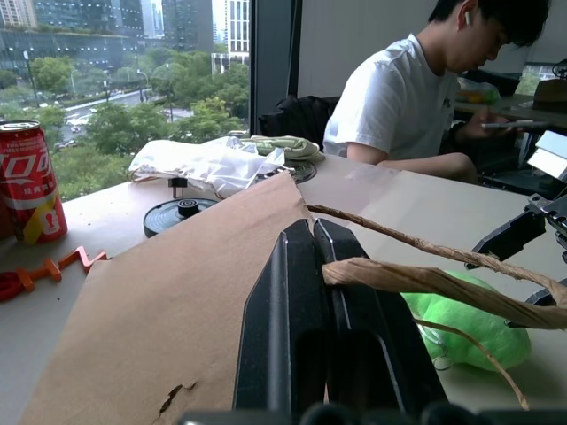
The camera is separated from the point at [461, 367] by 0.264 m.
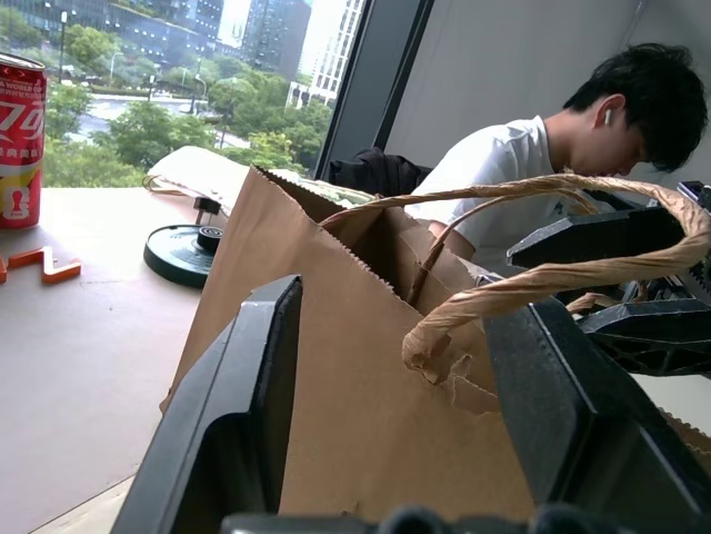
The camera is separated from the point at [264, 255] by 0.186 m.
